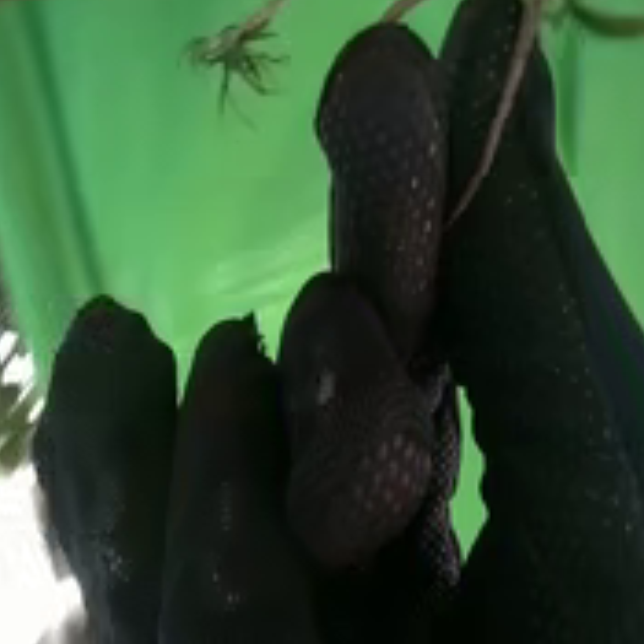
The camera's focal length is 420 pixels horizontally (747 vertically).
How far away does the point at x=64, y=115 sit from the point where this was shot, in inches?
Approximately 43.8 in
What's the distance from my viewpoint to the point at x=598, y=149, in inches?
Approximately 45.4 in
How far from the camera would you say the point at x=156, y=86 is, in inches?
Approximately 43.2 in
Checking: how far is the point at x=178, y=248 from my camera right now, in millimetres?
Approximately 1160 mm
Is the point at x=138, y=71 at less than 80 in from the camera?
Yes
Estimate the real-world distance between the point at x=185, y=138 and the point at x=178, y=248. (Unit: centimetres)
Approximately 17.3 cm
